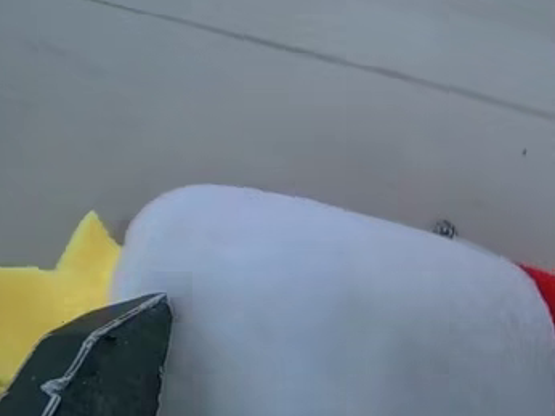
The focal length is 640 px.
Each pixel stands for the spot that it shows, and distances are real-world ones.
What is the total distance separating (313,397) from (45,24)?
121 millimetres

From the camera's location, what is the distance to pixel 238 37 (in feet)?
0.541

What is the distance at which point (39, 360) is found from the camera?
7.3 centimetres

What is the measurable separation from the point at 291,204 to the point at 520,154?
0.072m

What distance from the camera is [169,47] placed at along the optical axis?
163 millimetres

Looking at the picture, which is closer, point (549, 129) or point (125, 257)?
point (125, 257)

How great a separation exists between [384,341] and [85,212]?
0.075 m

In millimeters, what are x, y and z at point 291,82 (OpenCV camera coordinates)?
(4, -31, 159)

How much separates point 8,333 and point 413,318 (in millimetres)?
70

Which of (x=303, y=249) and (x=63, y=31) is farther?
(x=63, y=31)

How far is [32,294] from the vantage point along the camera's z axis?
11.7cm

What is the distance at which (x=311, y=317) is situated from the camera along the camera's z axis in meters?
0.096

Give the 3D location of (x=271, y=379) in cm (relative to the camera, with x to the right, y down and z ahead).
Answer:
(-0.1, 2.5, 9.3)

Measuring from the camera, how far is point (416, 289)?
0.342 feet

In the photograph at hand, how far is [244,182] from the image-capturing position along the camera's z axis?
14.6cm

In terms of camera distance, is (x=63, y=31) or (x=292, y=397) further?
(x=63, y=31)

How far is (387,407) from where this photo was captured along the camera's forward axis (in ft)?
0.296

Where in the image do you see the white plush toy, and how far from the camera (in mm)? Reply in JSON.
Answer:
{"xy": [348, 392], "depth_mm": 91}
